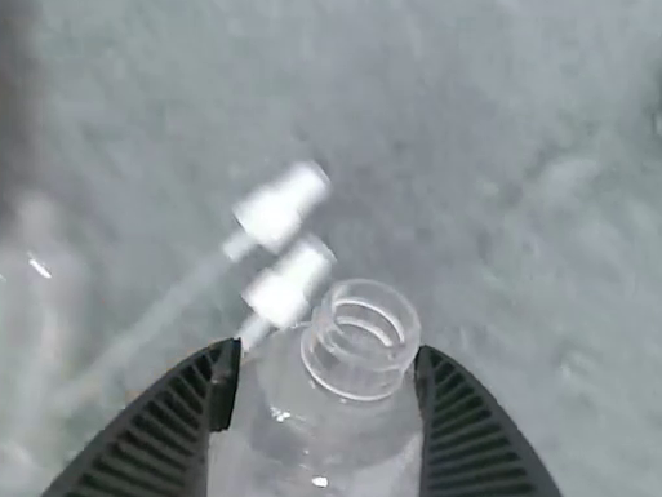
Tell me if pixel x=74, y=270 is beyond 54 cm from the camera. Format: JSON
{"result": false}
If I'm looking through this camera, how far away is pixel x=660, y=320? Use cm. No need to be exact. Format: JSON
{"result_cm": 32}
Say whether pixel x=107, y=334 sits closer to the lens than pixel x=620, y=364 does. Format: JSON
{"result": true}
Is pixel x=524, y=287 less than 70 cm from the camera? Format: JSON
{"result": true}
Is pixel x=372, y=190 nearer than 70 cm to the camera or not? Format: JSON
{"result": true}
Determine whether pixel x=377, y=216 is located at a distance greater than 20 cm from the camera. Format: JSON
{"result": true}
